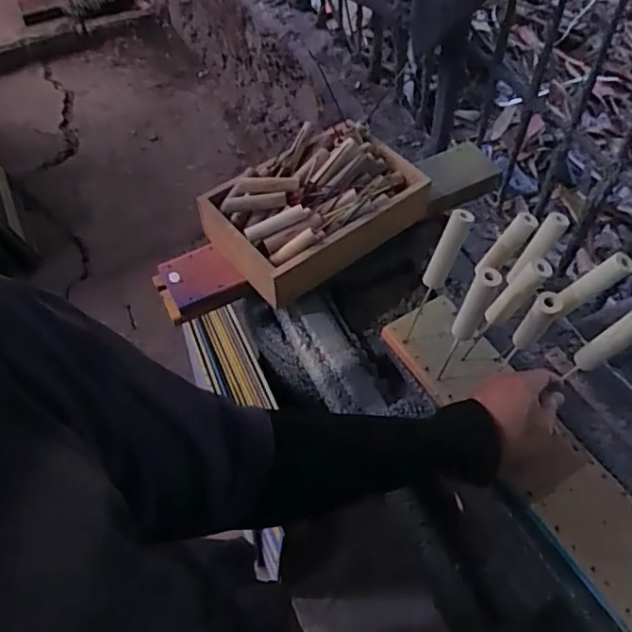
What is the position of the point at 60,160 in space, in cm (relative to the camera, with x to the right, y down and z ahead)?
(-102.0, -62.1, 221.6)

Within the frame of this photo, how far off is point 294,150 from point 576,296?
45.8cm

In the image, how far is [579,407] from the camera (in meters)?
0.61

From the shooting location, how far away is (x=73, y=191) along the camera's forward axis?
7.143ft

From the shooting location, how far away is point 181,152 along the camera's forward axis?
2251 millimetres

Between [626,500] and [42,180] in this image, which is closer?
[626,500]

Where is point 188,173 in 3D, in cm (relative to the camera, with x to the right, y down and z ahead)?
(-49.9, -55.8, 217.0)

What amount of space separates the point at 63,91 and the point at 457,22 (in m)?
2.04

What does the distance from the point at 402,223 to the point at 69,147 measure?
193.9cm

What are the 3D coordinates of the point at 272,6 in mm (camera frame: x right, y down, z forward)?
(-158, -1120, 1990)

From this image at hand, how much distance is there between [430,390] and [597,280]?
195 millimetres

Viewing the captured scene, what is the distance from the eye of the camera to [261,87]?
2131mm

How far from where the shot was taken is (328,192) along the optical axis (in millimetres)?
764

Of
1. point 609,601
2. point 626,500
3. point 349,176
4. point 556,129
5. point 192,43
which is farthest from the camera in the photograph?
point 192,43

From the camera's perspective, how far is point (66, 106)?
245.2 centimetres

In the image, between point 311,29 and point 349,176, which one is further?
point 311,29

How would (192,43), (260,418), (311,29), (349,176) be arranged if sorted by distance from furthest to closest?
(192,43), (311,29), (349,176), (260,418)

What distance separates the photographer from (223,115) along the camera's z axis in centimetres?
236.0

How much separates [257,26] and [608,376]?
191.9 cm

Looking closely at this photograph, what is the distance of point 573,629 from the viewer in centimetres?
53.5

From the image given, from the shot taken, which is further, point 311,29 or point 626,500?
point 311,29

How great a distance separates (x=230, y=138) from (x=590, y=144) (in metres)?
1.39

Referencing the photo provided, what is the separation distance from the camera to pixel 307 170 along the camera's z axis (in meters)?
0.78
